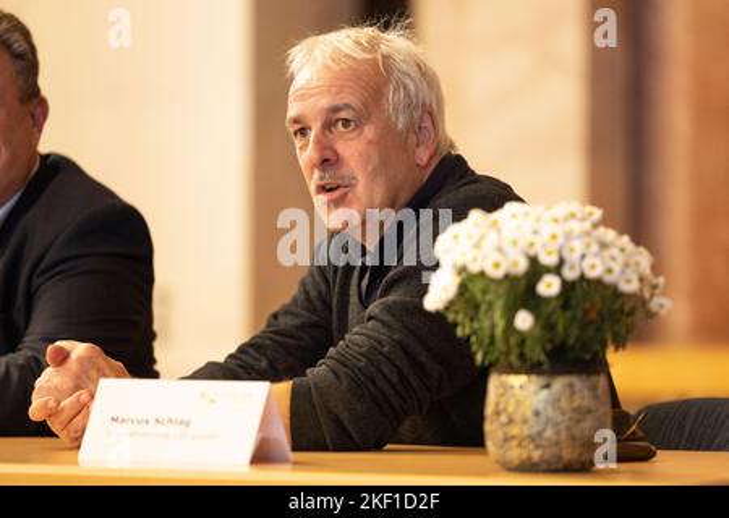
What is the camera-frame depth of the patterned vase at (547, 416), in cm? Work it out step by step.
Edge pixels: (483, 422), (612, 422)
Actual size parallel to the image plane ≈ 17.1 cm
Size in the image = 612 − 483 = 129 px
Focal length ≈ 3140 px
Distance = focal length × actual size ÷ size in the image = 3140 × 17.1 ÷ 129 = 416.2 cm
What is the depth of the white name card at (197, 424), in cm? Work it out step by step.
Edge pixels: (81, 441), (289, 445)
Actual size parallel to the image plane ≈ 30.0 cm
Size in the image = √((289 − 81)² + (445 − 441)²) = 208 px
Distance = focal length × actual size ÷ size in the image = 3140 × 30.0 ÷ 208 = 452.9 cm
